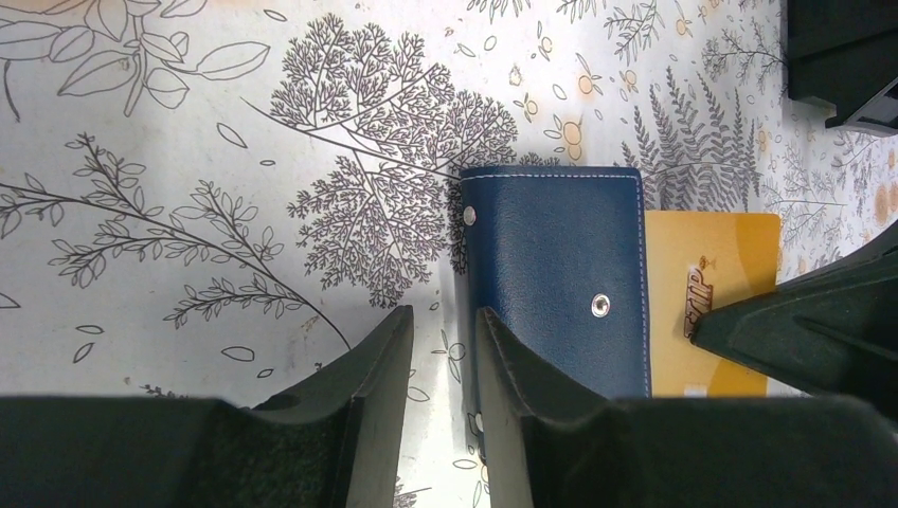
The left/right displacement of the yellow credit card relative to the tool tip is ten centimetres to the right.
The lateral correction needed for the navy wallet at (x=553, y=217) is to the right.
Along the tool axis, the navy wallet sits beyond the tool tip by three centimetres.
